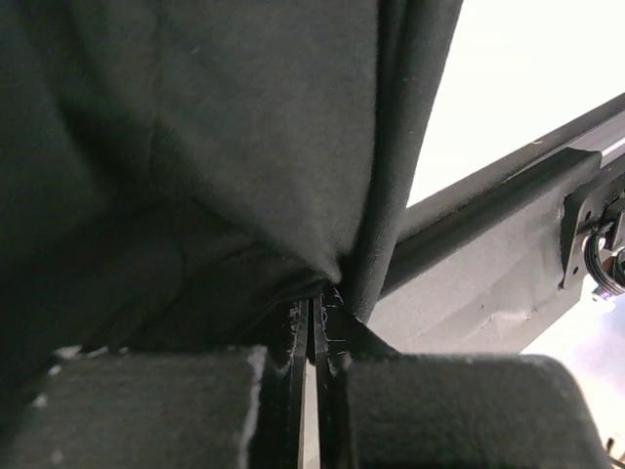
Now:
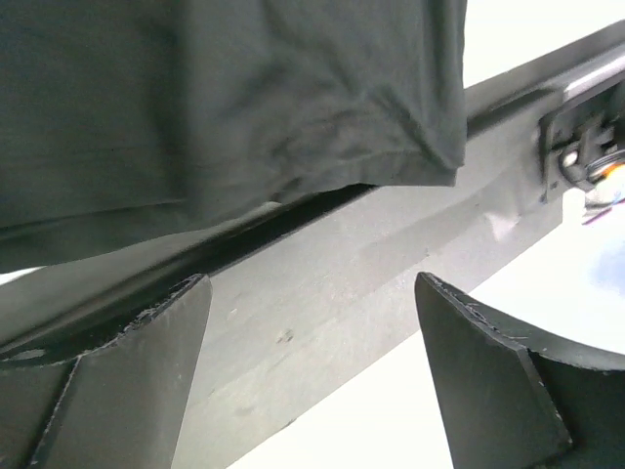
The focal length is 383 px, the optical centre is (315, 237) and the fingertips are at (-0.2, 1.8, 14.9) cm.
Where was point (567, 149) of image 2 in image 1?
[600, 232]
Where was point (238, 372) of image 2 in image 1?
out of view
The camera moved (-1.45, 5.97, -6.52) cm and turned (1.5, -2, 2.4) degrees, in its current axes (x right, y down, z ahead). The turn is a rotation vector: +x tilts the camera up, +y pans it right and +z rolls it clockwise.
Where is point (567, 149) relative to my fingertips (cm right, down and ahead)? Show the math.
In image 1: (600, 232)
Lens distortion: small
Without the rotation = (600, 232) rotated by (-1.5, 2, -2.4) degrees = (621, 229)
Parallax in y = 229 - 149 = 80 px
Pixels from centre = 229 - 237 = -8 px
Depth = (focal length * move down - pixels from centre * move ahead) / parallax = (383 * 5.97 - (-8) * (-6.52)) / 80 = (2286.51 - 52.16) / 80 = 2234.35 / 80 = 27.9 cm
Right of the camera: about 18.6 cm
Down from the camera: about -6.5 cm
From the fingertips = (right, down, depth) - fingertips = (18.6, -6.5, 27.9) - (-0.2, 1.8, 14.9) = (18.8, -8.3, 13.0) cm
Would closing now pinch that exact spot? no
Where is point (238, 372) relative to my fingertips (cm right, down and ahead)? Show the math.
In image 1: out of view, so can't triangulate
Depth: about 19.9 cm
Right of the camera = (x - centre x) * depth / focal length = (238 - 315) * 19.9 / 383 = -4.0 cm
Down from the camera = (y - centre y) * depth / focal length = (372 - 237) * 19.9 / 383 = 7.0 cm
From the fingertips = (right, down, depth) - fingertips = (-4.0, 7.0, 19.9) - (-0.2, 1.8, 14.9) = (-3.8, 5.2, 5.0) cm
Would closing now pinch that exact spot? no
